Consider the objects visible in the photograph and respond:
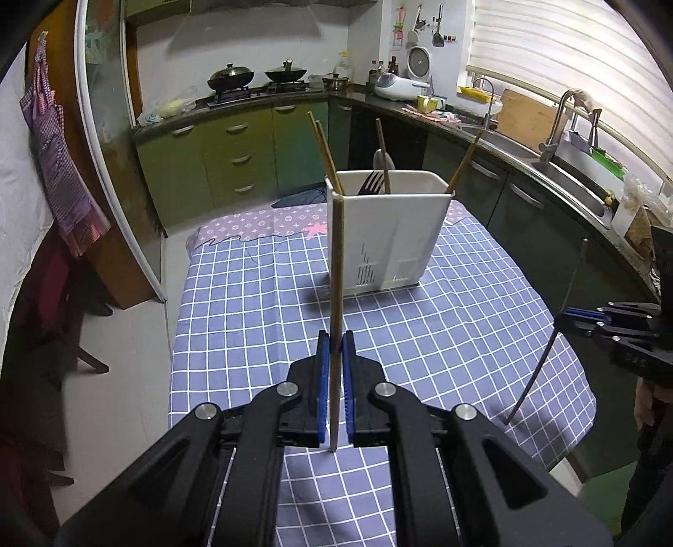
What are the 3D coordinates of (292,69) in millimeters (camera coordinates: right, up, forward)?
(-275, 1380, 1312)

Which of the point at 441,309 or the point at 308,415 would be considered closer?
the point at 308,415

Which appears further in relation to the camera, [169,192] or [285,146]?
[285,146]

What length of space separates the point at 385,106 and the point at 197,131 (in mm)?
1071

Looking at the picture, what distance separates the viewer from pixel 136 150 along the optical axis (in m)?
1.062

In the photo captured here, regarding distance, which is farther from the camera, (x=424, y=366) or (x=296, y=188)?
(x=296, y=188)

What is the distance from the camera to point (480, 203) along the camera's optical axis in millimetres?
845

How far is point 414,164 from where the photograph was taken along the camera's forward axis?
108.1 centimetres

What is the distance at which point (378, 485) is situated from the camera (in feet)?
0.630

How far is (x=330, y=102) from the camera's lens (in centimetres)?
144.0

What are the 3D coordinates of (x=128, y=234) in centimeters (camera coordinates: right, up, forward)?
(-89.9, 17.9, 85.7)

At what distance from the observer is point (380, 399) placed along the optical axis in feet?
0.249

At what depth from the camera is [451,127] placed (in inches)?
34.11

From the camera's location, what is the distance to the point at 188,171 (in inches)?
52.74

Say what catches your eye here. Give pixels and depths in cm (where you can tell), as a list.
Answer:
- white utensil holder [389, 229]: 28.2 cm
- checked tablecloth [442, 332]: 32.1 cm
- pale chopstick [335, 269]

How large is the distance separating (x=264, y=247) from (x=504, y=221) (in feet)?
2.695

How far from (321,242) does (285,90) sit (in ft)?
5.210

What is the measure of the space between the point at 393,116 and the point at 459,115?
49.8 centimetres
